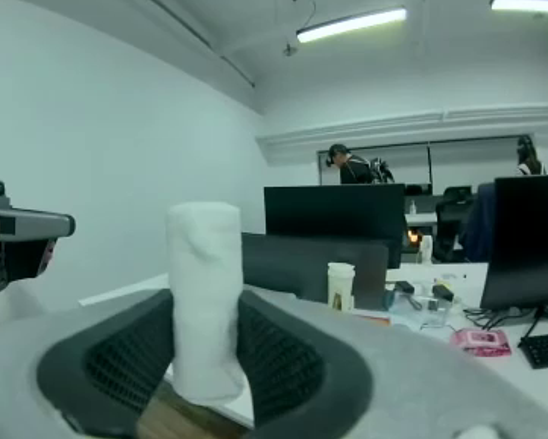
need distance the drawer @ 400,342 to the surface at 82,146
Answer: no drawer in view
